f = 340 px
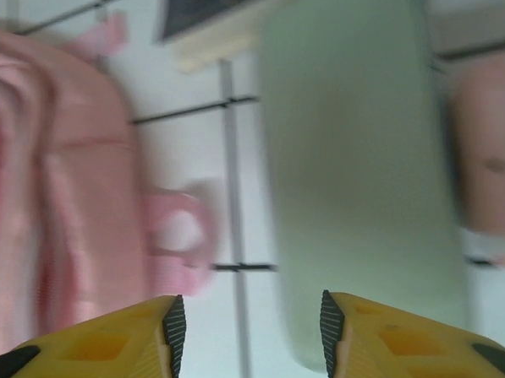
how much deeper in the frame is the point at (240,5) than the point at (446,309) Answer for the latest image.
About 2.6 inches.
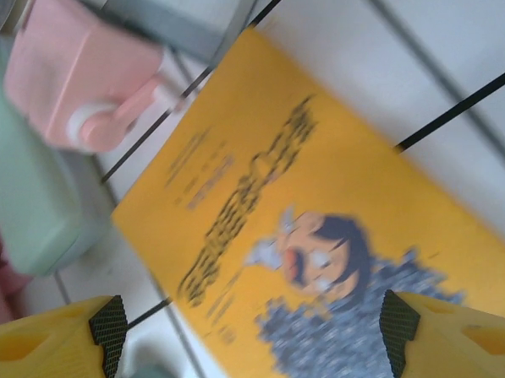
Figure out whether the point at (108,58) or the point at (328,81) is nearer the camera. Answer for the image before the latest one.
The point at (328,81).
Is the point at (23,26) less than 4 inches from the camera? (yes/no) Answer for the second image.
No.
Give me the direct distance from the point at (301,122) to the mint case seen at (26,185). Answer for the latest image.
About 7.1 inches.
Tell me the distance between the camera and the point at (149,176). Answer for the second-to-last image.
About 8.8 inches.
